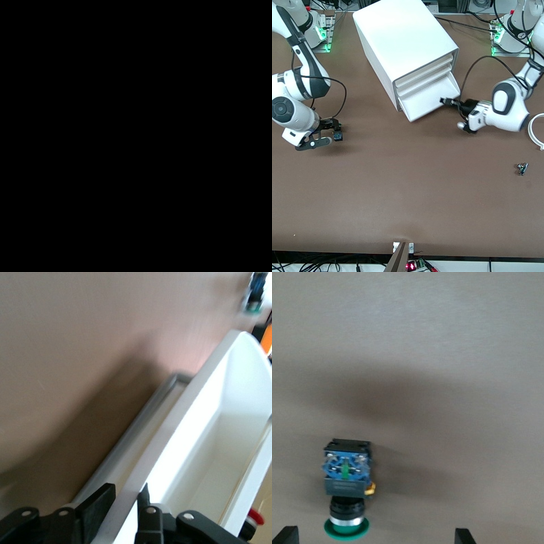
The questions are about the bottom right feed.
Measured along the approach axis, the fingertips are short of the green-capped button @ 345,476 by 45 mm.
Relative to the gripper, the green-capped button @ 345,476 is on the left.
